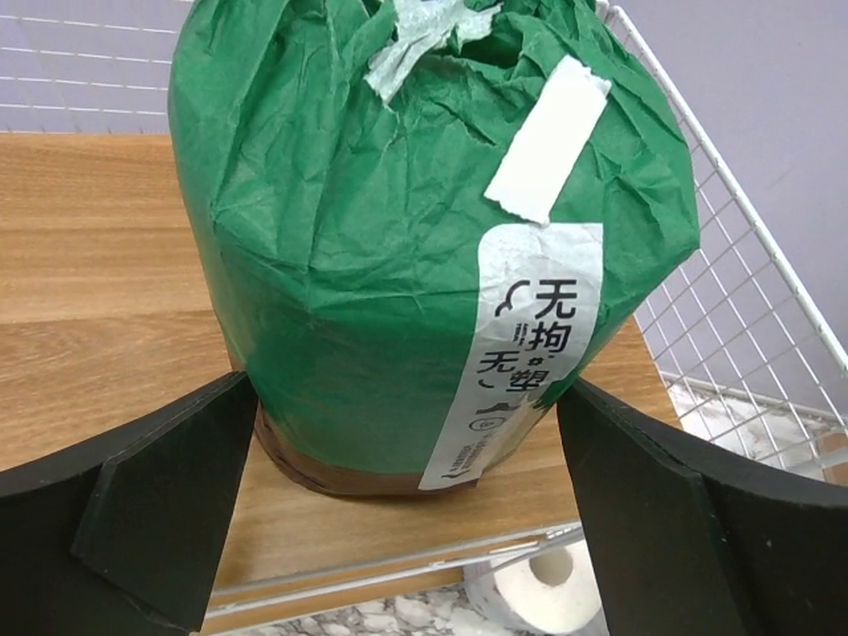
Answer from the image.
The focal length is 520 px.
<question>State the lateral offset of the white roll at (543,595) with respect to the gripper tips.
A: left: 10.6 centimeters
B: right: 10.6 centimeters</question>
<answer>B</answer>
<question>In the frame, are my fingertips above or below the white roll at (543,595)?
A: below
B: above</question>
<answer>B</answer>
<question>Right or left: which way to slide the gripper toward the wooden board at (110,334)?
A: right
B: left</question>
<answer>B</answer>
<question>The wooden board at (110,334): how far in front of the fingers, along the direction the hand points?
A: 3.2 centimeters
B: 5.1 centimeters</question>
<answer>A</answer>
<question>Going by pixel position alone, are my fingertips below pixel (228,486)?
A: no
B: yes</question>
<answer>A</answer>
